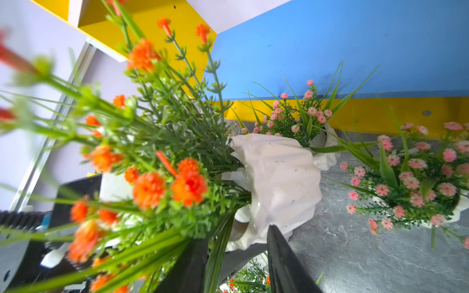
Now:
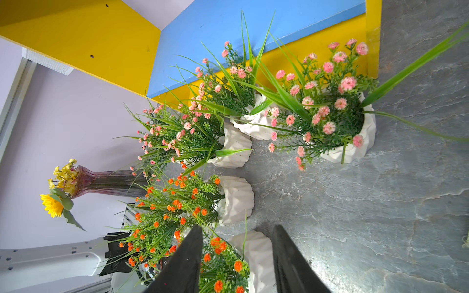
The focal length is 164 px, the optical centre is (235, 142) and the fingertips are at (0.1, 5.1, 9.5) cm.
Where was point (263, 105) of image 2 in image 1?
[333, 149]
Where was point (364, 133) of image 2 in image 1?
[456, 214]
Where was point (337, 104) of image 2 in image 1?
[442, 188]
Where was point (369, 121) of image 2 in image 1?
[466, 205]
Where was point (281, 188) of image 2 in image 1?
[325, 225]
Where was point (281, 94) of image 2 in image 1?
[381, 166]
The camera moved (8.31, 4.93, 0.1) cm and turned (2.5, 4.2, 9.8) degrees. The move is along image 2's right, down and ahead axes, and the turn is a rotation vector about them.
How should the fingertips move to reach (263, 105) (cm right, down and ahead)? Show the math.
Same point in image 1: (333, 149)
Lens distortion: small
With the camera's turn undone = (333, 149) rotated by (-2.5, -4.2, -9.8) degrees = (318, 141)
Shift in x = 318 - 263 = 55 px
Pixels from centre = 318 - 235 = 83 px
Depth = (focal length × move right - pixels from centre × move ahead) / shift = (164 × 8.31 - 83 × 0.1) / 55 = (1362.84 - 8.3) / 55 = 1354.54 / 55 = 24.6 cm
Right of the camera ≈ 4.2 cm
Down from the camera ≈ -5.1 cm
From the fingertips = (right, down, depth) - fingertips = (4.2, -5.1, 24.6) - (0.1, 5.1, 9.5) = (4.1, -10.2, 15.1) cm
Would the fingertips close on that exact spot? no
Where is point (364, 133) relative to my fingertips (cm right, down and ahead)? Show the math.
Same point in image 1: (456, 214)
Lens distortion: small
With the camera's turn undone = (456, 214) rotated by (-2.5, -4.2, -9.8) degrees = (436, 181)
Shift in x = 436 - 364 = 72 px
Pixels from centre = 436 - 235 = 201 px
Depth = (focal length × move right - pixels from centre × move ahead) / shift = (164 × 8.31 - 201 × 0.1) / 72 = (1362.84 - 20.1) / 72 = 1342.74 / 72 = 18.6 cm
Right of the camera ≈ 14.5 cm
Down from the camera ≈ -0.9 cm
From the fingertips = (right, down, depth) - fingertips = (14.5, -0.9, 18.6) - (0.1, 5.1, 9.5) = (14.4, -6.0, 9.1) cm
Would the fingertips close on that exact spot? no
